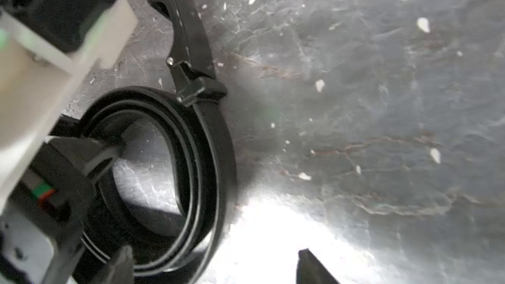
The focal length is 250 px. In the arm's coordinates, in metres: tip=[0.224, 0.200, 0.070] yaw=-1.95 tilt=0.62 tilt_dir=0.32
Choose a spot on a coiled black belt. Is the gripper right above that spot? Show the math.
Coiled black belt: pixel (171, 260)
Going straight down, the gripper lands at: (264, 206)
Error right in the image ≈ -0.043 m
Error up in the image ≈ -0.025 m
Image right, in the arm's axes = (cos(yaw), sin(yaw)) = (cos(-1.95), sin(-1.95)) = (-0.370, -0.929)
Image up, in the arm's axes = (-sin(yaw), cos(yaw)) = (0.929, -0.370)
Move = error right × image right + error up × image up = -0.043 × (-0.370, -0.929) + (-0.025) × (0.929, -0.370) = (-0.007, 0.049) m
Target = tip + move = (0.224, 0.200) + (-0.007, 0.049) = (0.217, 0.249) m
Distance to move = √((-0.007)² + 0.049²) = 0.049 m
Lined up (within 0.02 m)? 0.049 ≥ 0.02, so no
